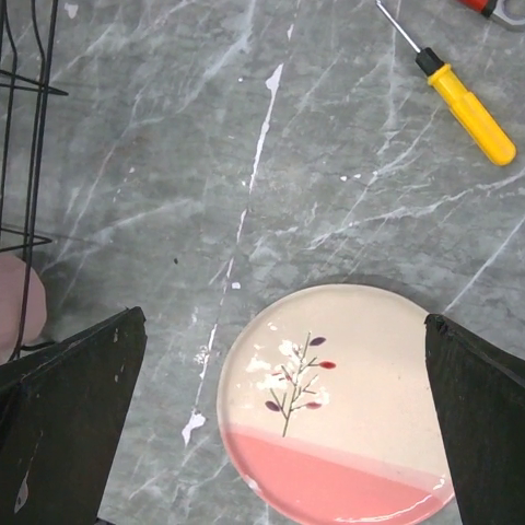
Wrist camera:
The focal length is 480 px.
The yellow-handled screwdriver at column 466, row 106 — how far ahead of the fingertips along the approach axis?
8.3 inches
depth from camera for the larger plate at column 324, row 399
15.0 inches
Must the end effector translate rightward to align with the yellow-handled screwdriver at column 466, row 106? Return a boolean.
true
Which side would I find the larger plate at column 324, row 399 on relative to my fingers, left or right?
right
